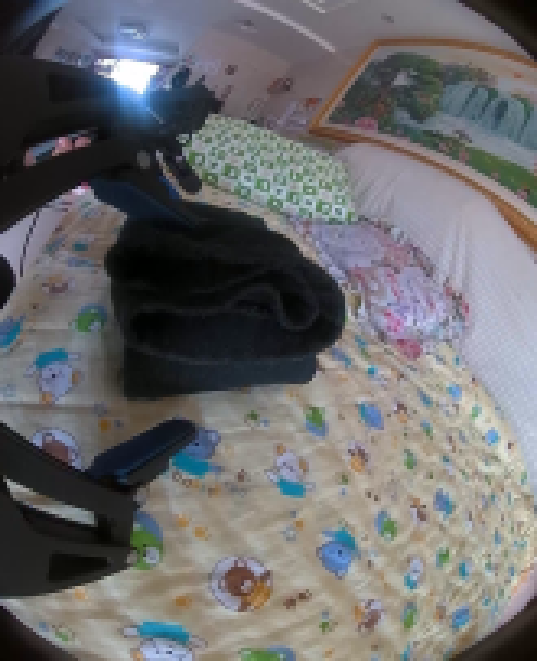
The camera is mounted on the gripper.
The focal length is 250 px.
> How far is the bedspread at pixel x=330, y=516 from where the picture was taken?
0.12 m
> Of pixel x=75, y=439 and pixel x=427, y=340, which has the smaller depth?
pixel x=75, y=439
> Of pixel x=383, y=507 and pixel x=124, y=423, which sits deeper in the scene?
pixel x=383, y=507
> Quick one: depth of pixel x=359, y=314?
0.42 m
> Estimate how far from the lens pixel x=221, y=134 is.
0.56 m
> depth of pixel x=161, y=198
0.07 m
